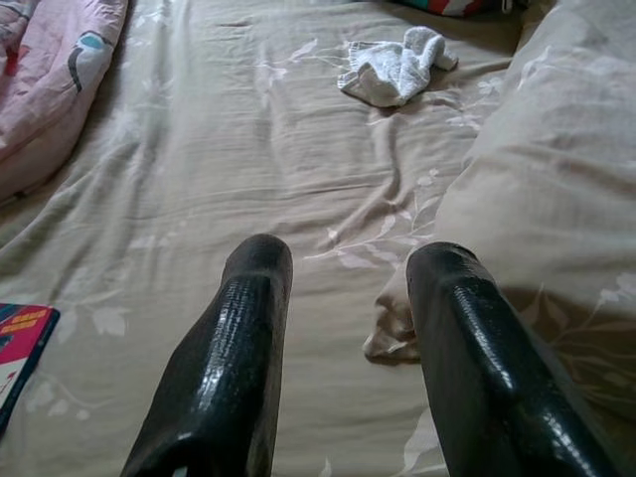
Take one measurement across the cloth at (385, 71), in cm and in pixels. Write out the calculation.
Actual size ≈ 19.7 cm
Edge pixels: (338, 83), (453, 55)
Size in pixels = sqrt((453 - 338)^2 + (83 - 55)^2) = 118 px
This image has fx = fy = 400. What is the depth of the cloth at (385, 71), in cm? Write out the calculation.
Depth = focal length * actual size / size in pixels = 400 * 19.7 / 118 = 66.8 cm
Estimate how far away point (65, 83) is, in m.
0.549
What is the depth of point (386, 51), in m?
0.647
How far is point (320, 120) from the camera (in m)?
0.579
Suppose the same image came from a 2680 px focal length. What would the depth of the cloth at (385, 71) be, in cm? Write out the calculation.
Depth = focal length * actual size / size in pixels = 2680 * 19.7 / 118 = 447.4 cm
